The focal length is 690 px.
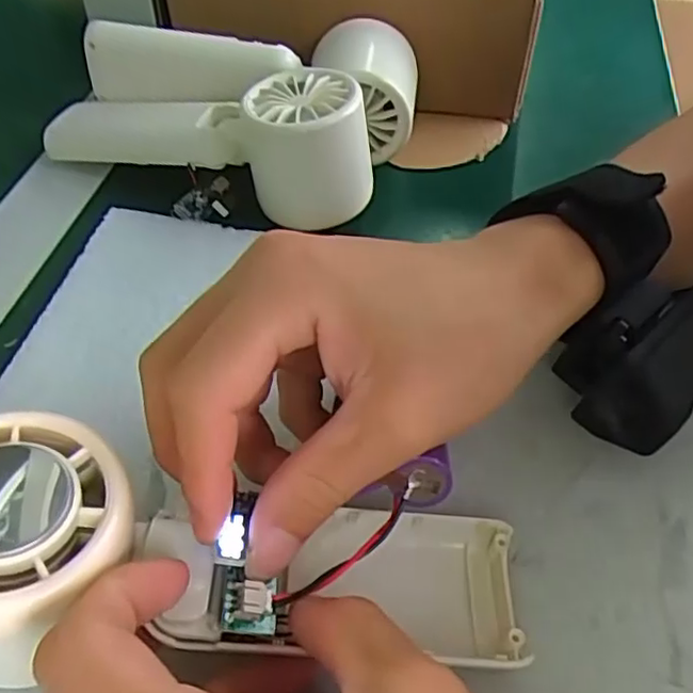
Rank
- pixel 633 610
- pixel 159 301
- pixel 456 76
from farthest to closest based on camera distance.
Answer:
pixel 456 76, pixel 159 301, pixel 633 610

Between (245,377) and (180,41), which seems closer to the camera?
(245,377)

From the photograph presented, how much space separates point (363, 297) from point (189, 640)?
9.9 centimetres

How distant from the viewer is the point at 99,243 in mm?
306

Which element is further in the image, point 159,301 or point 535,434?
point 159,301

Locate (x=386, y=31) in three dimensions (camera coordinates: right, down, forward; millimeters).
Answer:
(21, -162, 352)

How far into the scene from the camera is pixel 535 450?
0.797 ft

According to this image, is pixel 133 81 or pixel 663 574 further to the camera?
pixel 133 81

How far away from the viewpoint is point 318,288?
168 mm

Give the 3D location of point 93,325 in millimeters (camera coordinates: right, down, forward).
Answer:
(-100, -8, 272)

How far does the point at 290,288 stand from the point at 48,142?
0.243 metres

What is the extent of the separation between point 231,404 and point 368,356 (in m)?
0.036

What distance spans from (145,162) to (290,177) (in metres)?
0.079

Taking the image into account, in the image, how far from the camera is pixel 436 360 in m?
0.176

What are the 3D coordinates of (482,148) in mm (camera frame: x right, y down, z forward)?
(74, -108, 375)

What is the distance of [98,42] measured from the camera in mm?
339

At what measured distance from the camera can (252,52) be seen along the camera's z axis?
1.117ft

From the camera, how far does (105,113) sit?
0.352 metres

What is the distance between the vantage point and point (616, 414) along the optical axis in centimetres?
22.3

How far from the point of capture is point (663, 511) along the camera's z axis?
0.227 m

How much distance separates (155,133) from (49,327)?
0.116 m

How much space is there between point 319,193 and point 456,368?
0.510 ft

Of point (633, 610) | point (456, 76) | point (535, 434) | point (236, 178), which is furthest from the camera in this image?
point (456, 76)
